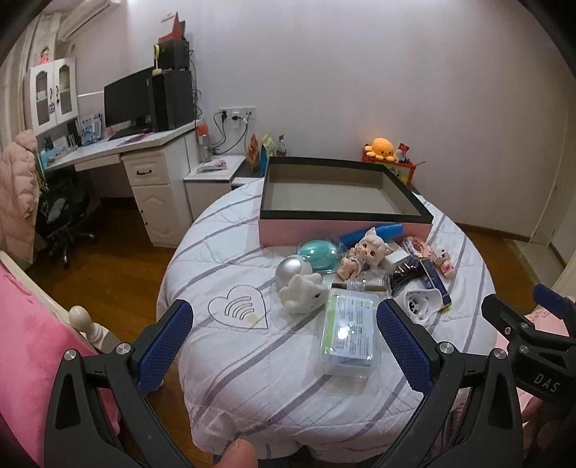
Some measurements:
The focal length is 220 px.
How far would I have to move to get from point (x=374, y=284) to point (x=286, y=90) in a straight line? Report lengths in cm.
133.4 centimeters or so.
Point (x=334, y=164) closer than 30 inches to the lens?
Yes.
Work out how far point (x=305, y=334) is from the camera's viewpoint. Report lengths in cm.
Roughly 21.4 centimeters.
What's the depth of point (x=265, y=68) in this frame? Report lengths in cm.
That's 108.1 centimeters.
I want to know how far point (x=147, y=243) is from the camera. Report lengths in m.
Estimated at 1.379 meters.
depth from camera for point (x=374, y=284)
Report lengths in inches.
The camera is 10.1 inches from point (x=374, y=284).
